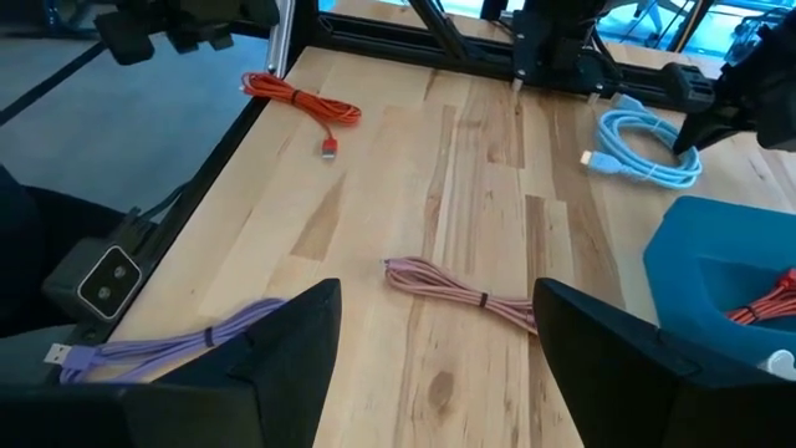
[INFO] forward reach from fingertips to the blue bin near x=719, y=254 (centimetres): 25
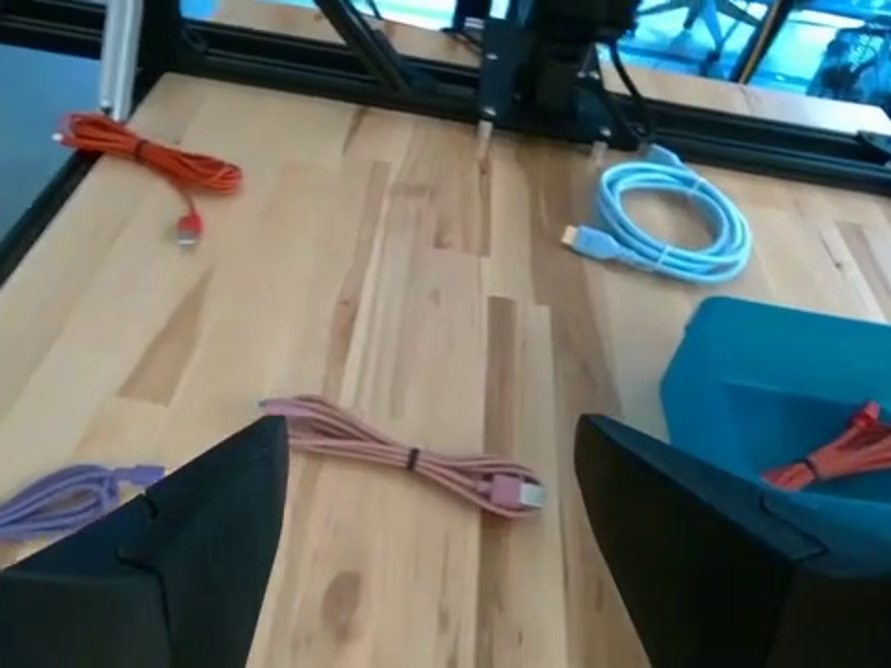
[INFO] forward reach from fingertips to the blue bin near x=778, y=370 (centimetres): 25
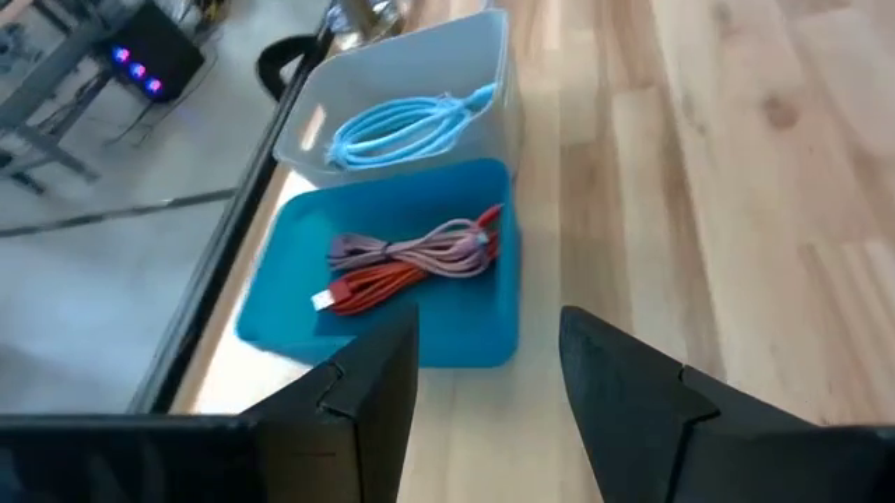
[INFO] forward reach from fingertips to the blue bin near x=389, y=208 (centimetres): 26
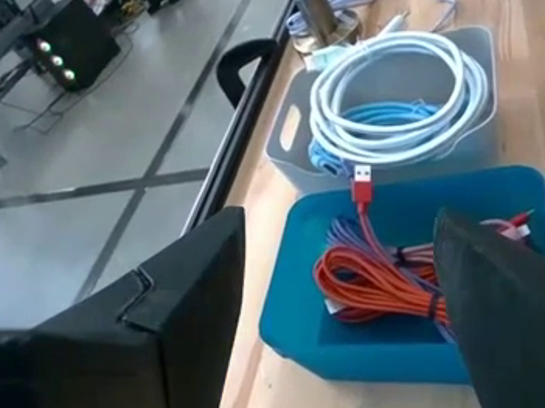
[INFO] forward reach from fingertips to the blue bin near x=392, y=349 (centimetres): 14
